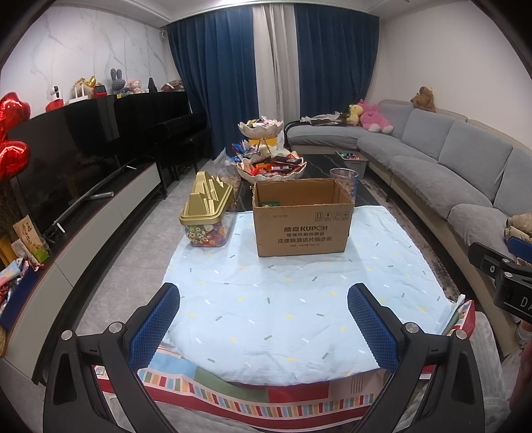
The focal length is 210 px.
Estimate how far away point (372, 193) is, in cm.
161.9
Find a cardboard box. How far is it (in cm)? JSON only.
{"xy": [311, 220], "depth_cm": 45.8}
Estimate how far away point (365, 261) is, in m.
0.482
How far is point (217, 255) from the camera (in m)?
0.548
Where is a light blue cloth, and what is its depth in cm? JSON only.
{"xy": [253, 319], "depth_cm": 38.5}
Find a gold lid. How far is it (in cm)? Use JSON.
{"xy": [205, 206], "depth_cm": 52.7}
